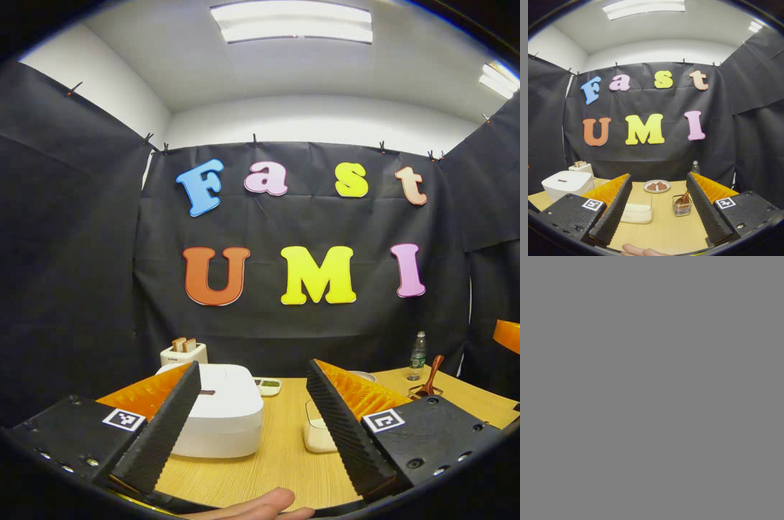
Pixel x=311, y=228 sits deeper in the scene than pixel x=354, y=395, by 0.980 meters.
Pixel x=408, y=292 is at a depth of 0.940 meters.
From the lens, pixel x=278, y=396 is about 0.657 meters away.
